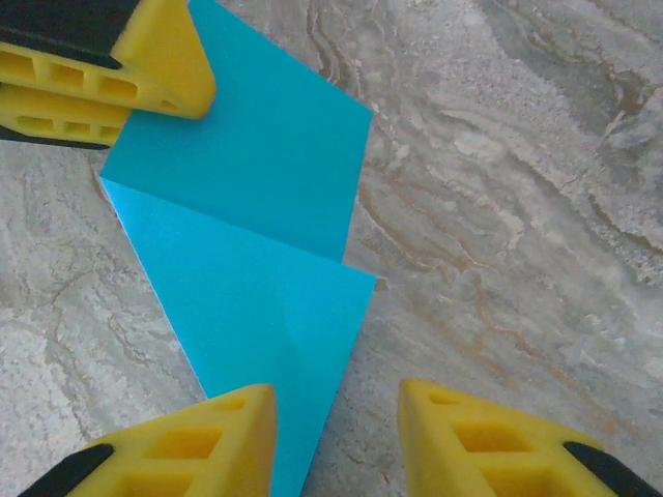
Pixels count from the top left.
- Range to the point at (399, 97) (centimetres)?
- It's roughly 21.3 centimetres from the lens.
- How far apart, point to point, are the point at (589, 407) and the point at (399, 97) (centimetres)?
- Straight line: 16.4 centimetres.
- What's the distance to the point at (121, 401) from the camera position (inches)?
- That's 6.1 inches.
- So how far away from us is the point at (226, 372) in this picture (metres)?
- Roughly 0.130 metres.
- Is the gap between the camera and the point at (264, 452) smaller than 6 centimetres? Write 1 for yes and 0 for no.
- 0
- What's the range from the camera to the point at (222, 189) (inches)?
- Approximately 5.6 inches.
